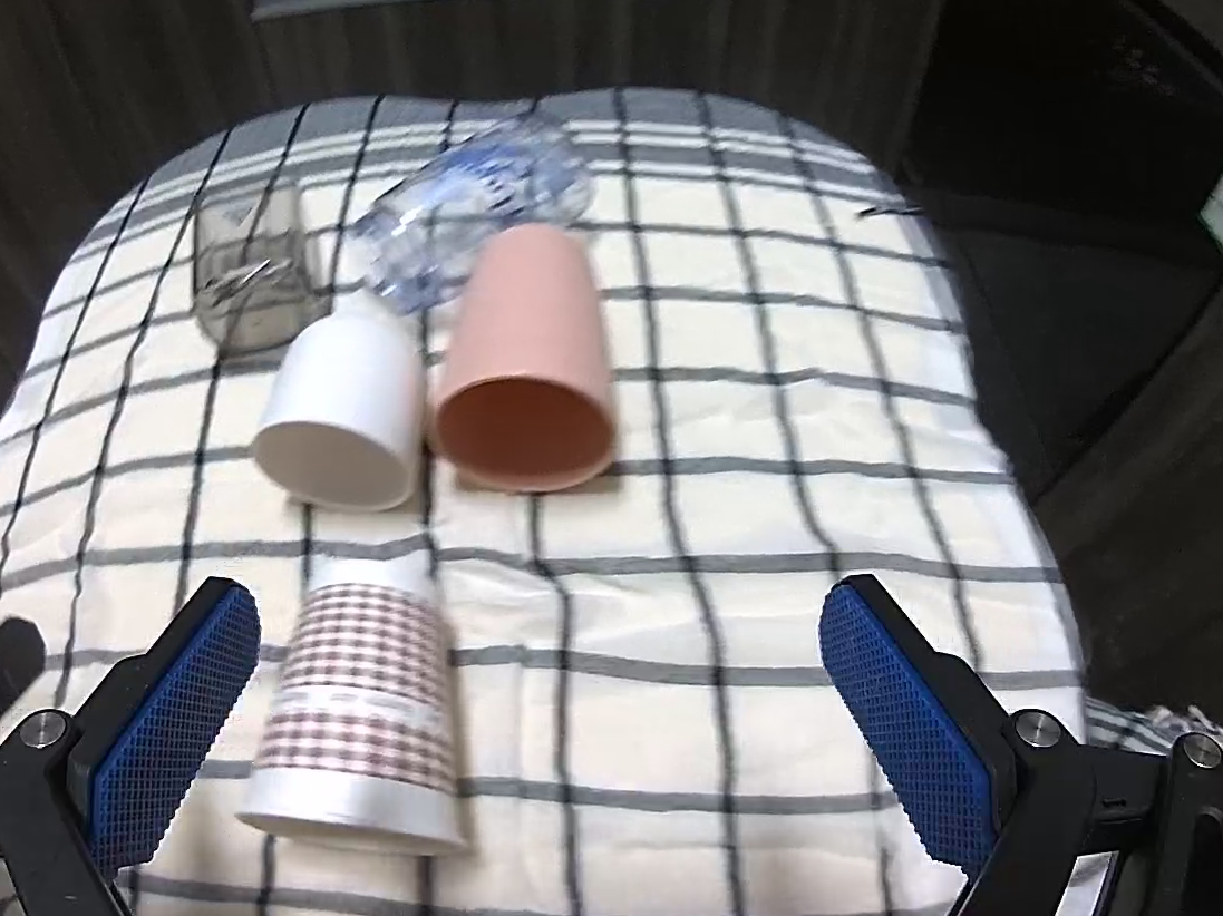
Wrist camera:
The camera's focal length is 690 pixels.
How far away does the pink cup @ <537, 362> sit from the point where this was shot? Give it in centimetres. 24.5 cm
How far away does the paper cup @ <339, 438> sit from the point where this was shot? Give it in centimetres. 24.7 cm
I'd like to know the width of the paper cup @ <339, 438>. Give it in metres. 0.061 m
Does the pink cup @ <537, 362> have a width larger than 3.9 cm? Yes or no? yes
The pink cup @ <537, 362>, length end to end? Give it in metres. 0.120 m
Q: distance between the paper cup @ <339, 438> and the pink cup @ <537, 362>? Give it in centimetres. 7.9 cm
